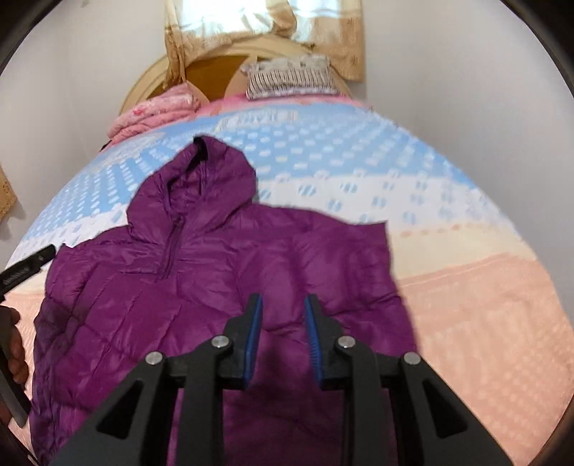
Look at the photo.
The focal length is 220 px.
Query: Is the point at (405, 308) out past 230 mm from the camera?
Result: no
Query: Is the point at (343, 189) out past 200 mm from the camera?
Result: yes
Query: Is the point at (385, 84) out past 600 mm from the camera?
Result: yes
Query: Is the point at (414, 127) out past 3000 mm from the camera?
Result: no
